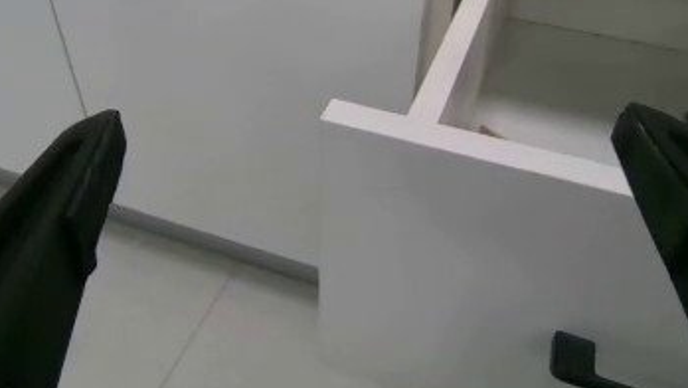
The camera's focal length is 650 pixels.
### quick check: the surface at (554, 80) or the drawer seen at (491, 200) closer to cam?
The drawer seen at (491, 200).

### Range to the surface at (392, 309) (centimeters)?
About 37.2cm.

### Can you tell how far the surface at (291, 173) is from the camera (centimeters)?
About 67.0cm.

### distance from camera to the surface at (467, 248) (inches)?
About 12.6in.

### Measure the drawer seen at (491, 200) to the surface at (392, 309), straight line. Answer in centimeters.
About 10.7cm.

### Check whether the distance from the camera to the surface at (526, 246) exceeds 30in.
No.

